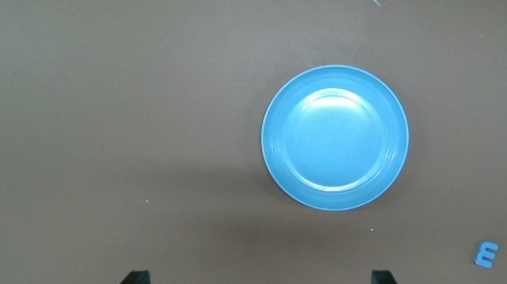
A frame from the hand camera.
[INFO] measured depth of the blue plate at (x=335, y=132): 52.3 centimeters
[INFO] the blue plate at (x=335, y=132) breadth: 19.7 centimeters
